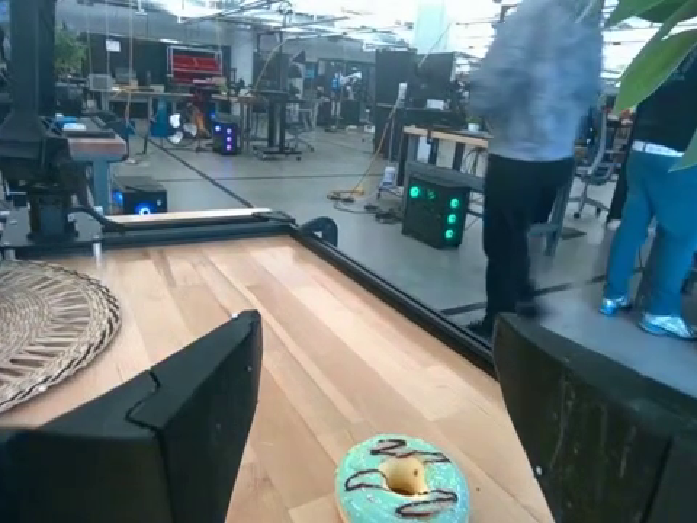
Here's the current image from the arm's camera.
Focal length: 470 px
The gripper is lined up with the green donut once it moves 1 inch right and 7 inches down.
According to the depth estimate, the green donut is 12 inches from the camera.
